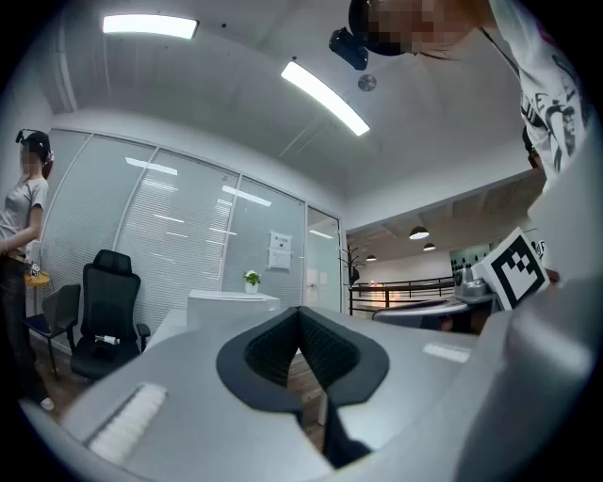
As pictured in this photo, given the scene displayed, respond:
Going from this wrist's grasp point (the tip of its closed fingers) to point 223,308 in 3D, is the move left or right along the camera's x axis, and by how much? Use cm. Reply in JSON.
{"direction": "left", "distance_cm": 34.7}

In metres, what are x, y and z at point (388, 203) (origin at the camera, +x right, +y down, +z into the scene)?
(1.612, -0.608, 2.255)

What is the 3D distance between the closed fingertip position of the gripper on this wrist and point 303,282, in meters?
1.94

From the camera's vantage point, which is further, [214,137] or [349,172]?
[349,172]

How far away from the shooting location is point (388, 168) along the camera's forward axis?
234.7 cm

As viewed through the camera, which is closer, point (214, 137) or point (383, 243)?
point (214, 137)

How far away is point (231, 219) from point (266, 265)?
0.68 m

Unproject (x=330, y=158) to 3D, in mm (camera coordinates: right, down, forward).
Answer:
(672, -1677, 2738)

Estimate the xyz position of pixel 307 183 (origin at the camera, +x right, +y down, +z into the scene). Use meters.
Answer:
(0.167, -0.998, 2.484)

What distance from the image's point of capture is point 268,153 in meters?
2.06

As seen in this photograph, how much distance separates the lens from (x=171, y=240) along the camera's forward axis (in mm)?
1090

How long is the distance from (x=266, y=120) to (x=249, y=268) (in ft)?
7.86

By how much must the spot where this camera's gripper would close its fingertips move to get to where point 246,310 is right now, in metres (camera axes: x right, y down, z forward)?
(-0.261, 0.300, 0.514)

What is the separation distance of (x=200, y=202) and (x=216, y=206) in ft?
0.59

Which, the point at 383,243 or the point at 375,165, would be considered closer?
the point at 375,165

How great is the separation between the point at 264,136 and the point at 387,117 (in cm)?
219.7

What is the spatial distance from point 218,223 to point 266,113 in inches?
78.12

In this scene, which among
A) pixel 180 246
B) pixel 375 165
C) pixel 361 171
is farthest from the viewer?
pixel 361 171

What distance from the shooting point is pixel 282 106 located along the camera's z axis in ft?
5.82

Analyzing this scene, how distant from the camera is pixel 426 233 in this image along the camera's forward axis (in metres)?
2.93

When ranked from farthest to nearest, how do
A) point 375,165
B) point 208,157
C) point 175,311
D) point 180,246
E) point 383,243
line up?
point 383,243 > point 375,165 > point 208,157 > point 180,246 > point 175,311

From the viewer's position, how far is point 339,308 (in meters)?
2.38

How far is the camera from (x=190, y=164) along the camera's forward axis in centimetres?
131.1

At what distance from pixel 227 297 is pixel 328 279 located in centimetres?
197.8

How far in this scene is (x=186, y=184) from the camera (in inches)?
49.44

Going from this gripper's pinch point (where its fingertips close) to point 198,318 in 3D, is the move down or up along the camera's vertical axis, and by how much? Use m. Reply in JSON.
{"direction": "down", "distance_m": 0.293}

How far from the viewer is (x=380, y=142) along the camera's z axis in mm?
2303
